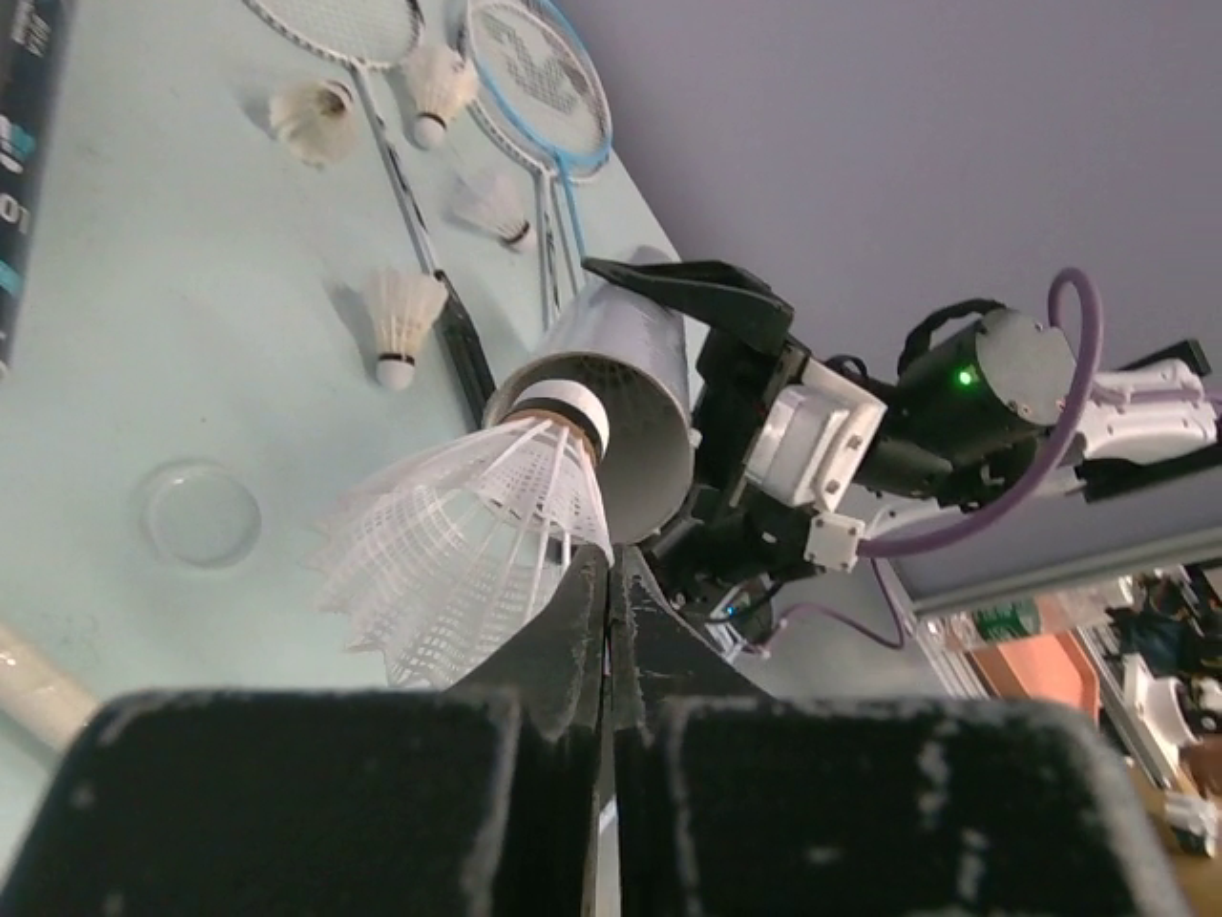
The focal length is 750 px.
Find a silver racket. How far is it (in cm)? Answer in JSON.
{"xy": [367, 37], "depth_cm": 67.8}
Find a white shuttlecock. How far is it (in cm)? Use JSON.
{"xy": [312, 119], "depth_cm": 59.0}
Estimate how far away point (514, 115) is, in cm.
74.7
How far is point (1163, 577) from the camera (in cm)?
125.6
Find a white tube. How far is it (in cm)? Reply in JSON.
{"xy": [41, 696], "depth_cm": 34.6}
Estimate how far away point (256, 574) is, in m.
0.454
